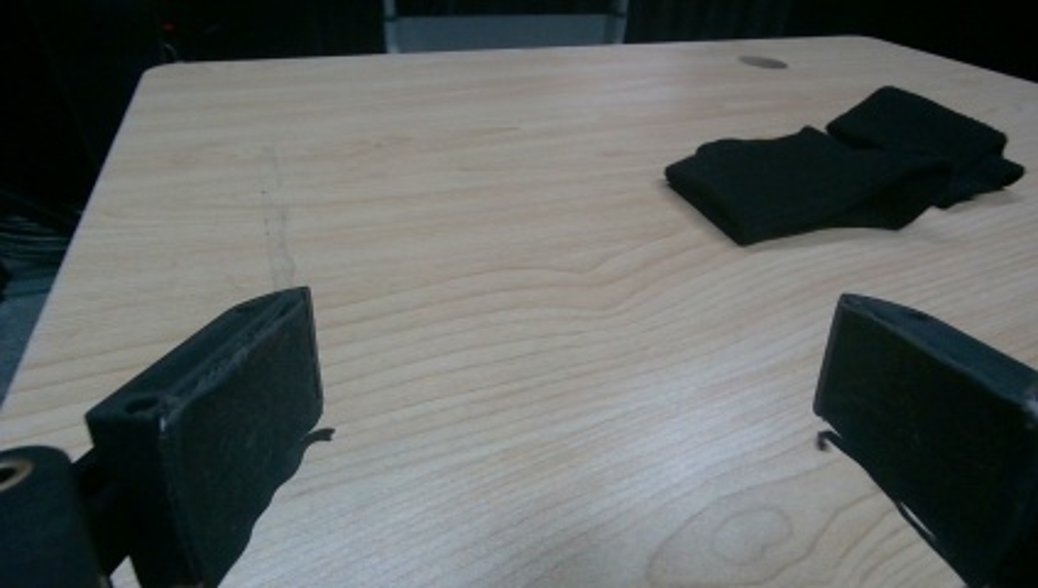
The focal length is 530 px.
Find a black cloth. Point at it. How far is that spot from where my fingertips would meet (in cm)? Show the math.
Where the fingertips would meet: at (564, 329), depth: about 11.4 cm
Black cloth: at (899, 123), depth: about 32.7 cm
Ahead = object depth - fingertip depth = 32.7 - 11.4 = 21.3 cm
Right of the fingertips: about 22.7 cm
Down from the fingertips: about -11.4 cm
Total distance = sqrt(ahead^2 + right^2 + down^2) = sqrt(21.3^2 + 22.7^2 + (-11.4)^2) = 33.2 cm
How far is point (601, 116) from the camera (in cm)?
38.4
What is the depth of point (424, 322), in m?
0.198
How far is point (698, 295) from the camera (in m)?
0.221
